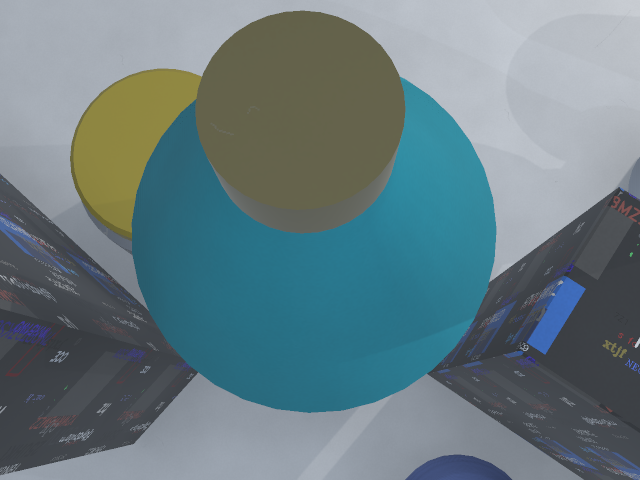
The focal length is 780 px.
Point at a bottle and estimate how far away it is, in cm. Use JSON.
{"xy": [312, 221], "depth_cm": 11.6}
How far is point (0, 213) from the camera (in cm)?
28.5
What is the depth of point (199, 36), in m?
0.450
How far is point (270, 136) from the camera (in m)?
0.111
